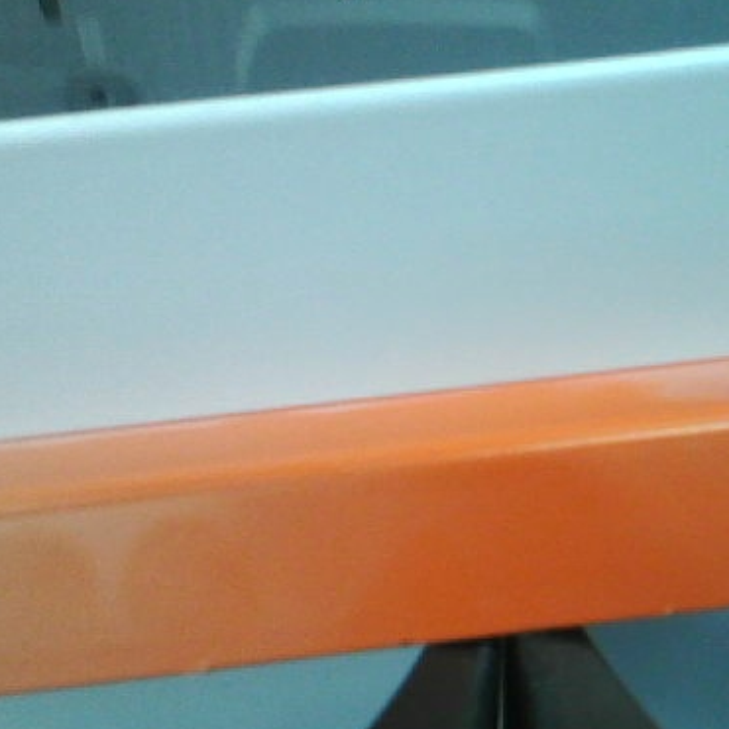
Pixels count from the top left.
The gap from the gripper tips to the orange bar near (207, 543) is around 4 cm.
